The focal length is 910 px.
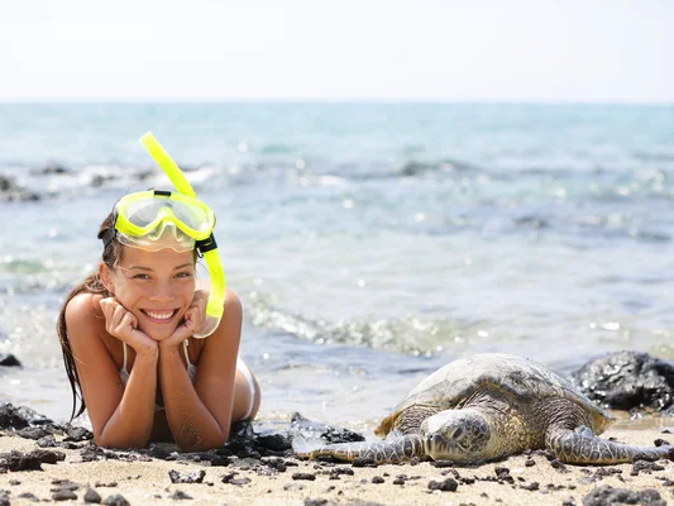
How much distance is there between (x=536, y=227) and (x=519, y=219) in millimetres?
964

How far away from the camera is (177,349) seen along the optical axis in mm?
4561

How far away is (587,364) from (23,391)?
14.2 feet

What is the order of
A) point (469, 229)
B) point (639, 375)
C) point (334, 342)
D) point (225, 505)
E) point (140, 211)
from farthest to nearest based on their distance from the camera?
1. point (469, 229)
2. point (334, 342)
3. point (639, 375)
4. point (140, 211)
5. point (225, 505)

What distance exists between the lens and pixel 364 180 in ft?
87.0

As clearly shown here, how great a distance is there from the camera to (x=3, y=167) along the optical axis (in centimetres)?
3079

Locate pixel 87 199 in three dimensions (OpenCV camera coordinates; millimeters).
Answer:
(-5968, -1288, 21771)

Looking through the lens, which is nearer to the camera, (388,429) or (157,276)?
(157,276)

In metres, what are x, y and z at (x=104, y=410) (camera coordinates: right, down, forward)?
(-1.18, 0.80, 4.59)

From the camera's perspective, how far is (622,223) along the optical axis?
17.5 m

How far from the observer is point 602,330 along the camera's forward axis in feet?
29.5

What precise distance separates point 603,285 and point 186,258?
795 centimetres

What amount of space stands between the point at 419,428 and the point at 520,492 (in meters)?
1.02

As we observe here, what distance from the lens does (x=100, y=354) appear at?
4.57 metres

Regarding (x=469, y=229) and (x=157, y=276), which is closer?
(x=157, y=276)

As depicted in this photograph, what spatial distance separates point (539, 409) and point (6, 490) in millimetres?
2782

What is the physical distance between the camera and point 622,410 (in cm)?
663

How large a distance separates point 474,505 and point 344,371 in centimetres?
392

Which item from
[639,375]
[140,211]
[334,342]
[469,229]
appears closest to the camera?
[140,211]

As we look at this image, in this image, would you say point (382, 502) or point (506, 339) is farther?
point (506, 339)

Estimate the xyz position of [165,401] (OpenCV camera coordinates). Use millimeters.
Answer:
(-862, 745, 4554)

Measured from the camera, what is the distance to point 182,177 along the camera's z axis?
14.6 ft

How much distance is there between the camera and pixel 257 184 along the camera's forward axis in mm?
25383
